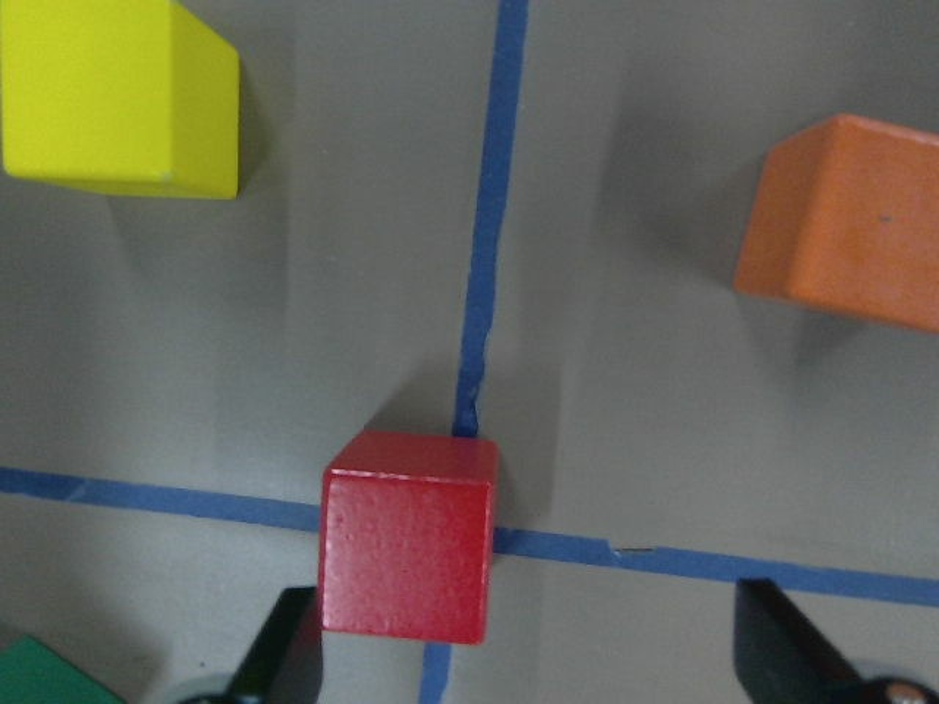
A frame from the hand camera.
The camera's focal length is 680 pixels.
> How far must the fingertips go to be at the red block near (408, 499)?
4.7 centimetres
